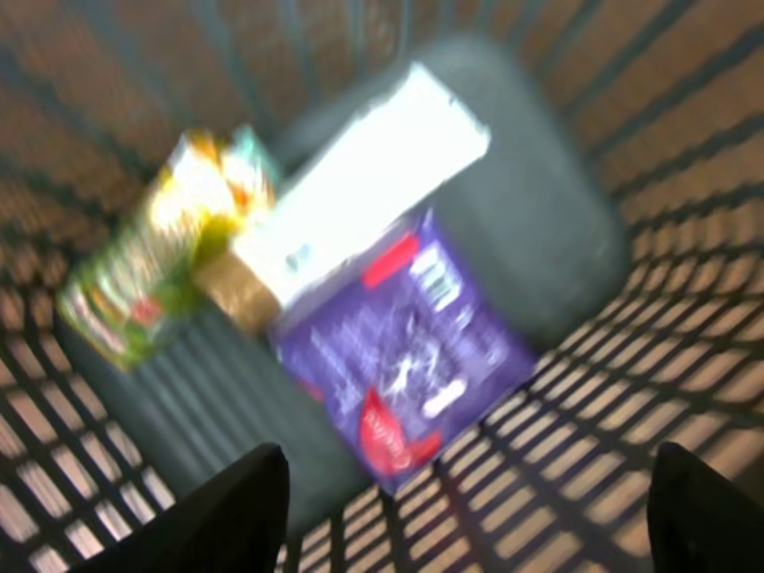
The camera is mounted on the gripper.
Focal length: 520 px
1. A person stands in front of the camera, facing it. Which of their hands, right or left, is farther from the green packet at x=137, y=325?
left
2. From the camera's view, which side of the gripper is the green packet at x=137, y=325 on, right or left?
left
